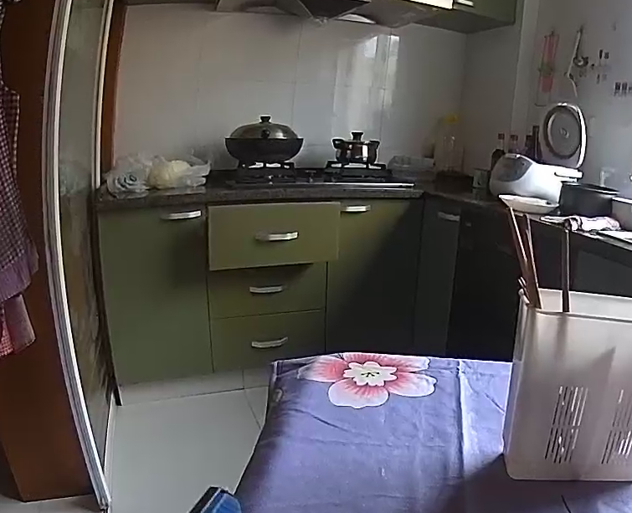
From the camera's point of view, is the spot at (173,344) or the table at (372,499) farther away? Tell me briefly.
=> Farther: the spot at (173,344)
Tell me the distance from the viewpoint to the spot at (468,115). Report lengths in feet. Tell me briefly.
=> Roughly 8.4 feet from the viewpoint.
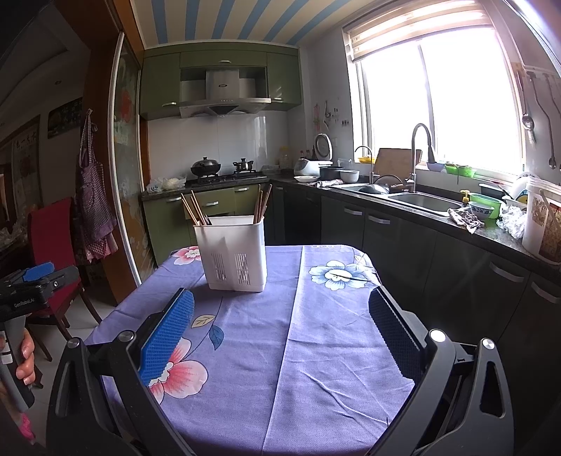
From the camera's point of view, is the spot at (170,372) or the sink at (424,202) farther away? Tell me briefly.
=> Farther: the sink at (424,202)
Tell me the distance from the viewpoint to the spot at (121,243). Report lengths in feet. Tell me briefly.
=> Roughly 4.1 feet from the viewpoint.
